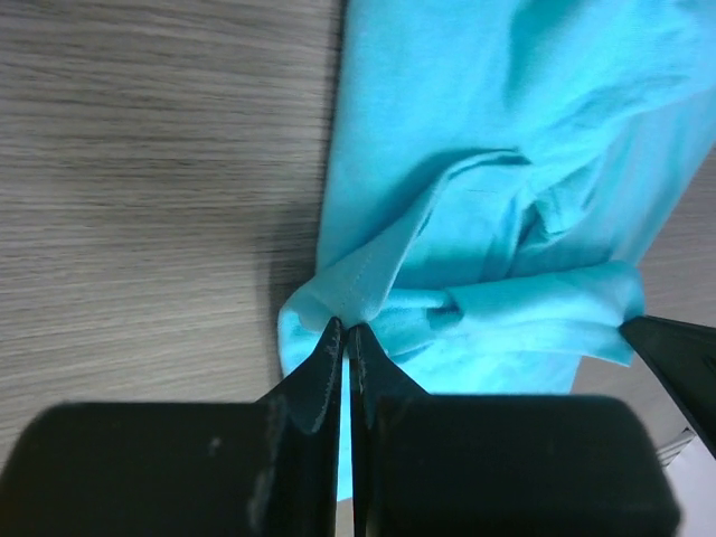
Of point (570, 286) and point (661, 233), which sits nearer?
point (570, 286)

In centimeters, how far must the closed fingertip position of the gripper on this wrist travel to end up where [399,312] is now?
3.3

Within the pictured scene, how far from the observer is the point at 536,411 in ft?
0.111

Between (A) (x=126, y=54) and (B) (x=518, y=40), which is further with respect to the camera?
(B) (x=518, y=40)

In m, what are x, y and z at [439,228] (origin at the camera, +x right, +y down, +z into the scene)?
(0.031, -0.017, 0.172)

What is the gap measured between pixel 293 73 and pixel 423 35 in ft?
0.127

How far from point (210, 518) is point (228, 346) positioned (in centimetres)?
15.6

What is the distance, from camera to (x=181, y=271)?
15.0cm

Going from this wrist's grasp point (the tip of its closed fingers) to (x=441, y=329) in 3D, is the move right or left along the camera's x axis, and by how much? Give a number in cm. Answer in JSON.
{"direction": "right", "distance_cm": 3.7}

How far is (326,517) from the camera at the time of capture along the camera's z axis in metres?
0.070

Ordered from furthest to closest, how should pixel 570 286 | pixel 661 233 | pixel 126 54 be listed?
pixel 661 233
pixel 570 286
pixel 126 54

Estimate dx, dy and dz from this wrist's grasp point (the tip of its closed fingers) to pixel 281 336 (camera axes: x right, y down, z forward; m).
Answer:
(-0.027, 0.008, 0.025)

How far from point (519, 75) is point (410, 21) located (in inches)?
1.70

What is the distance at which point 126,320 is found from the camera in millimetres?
151

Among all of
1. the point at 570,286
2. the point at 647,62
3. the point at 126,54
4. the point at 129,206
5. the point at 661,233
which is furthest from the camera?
the point at 661,233

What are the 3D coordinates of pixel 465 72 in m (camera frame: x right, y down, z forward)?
(0.033, -0.061, 0.135)

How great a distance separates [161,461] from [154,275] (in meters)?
0.128

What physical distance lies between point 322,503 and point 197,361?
127 mm

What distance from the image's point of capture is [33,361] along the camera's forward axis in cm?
14.6

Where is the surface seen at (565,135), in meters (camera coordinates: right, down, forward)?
(0.077, -0.050, 0.162)

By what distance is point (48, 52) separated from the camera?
103mm

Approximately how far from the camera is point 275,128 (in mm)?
136

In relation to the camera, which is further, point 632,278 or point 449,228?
point 632,278

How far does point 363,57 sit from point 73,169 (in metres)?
0.086

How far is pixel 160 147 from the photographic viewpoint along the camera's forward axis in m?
0.125

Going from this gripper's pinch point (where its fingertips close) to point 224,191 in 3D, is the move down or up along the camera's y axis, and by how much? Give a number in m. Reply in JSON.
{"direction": "up", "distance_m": 0.043}

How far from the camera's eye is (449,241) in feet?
0.586
